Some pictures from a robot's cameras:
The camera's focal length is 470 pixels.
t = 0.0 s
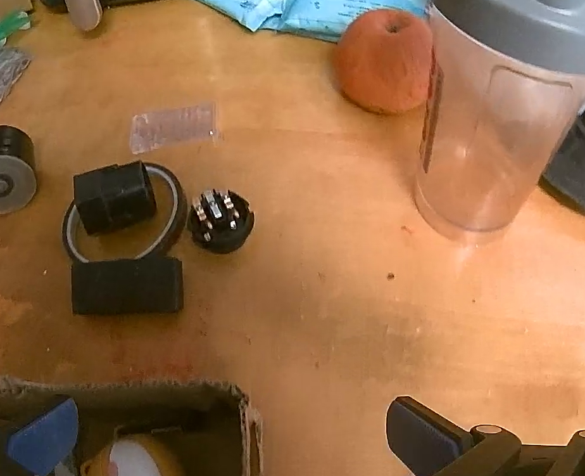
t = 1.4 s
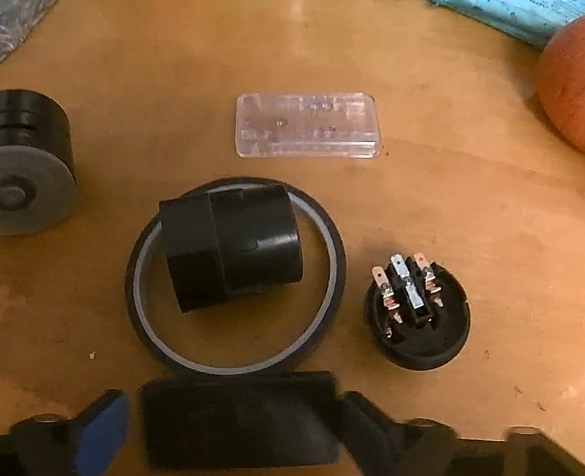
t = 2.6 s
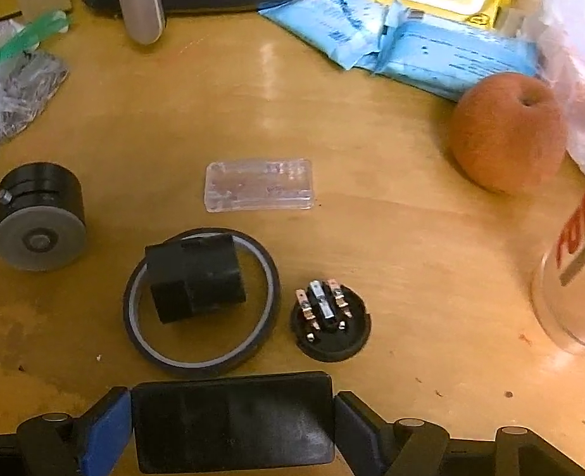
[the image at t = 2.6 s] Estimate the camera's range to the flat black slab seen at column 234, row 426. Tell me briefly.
13.3cm from the camera.

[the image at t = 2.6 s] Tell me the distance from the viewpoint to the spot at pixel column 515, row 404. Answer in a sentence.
The spot at pixel column 515, row 404 sits about 22.8cm away.

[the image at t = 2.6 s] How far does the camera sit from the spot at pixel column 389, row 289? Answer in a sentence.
That's 26.6cm.

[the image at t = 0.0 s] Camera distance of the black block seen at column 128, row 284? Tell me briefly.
Somewhere near 26.8cm.

